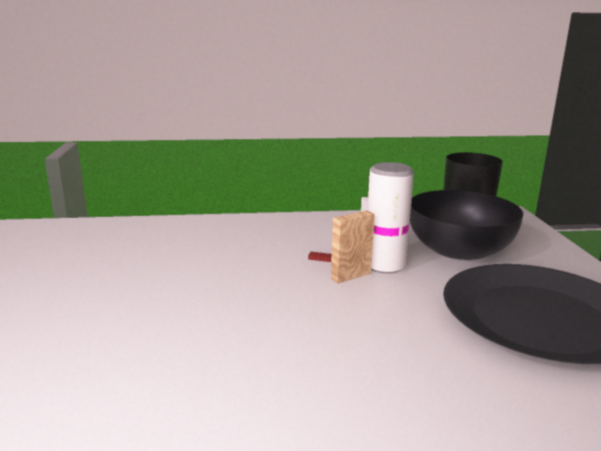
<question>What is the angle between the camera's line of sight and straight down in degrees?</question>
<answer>68</answer>
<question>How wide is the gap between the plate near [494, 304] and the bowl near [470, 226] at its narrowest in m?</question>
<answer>0.022</answer>
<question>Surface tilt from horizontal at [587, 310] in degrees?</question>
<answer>0</answer>
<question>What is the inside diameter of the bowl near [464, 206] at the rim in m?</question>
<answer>0.149</answer>
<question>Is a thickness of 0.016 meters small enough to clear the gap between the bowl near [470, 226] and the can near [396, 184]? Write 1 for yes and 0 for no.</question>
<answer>1</answer>
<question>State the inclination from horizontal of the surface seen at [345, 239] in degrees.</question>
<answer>90</answer>
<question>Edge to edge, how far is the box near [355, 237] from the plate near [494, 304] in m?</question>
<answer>0.097</answer>
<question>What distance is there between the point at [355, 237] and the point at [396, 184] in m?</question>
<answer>0.080</answer>
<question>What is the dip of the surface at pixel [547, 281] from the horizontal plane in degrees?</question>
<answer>21</answer>
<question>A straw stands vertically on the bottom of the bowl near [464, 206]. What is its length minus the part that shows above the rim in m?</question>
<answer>0.059</answer>
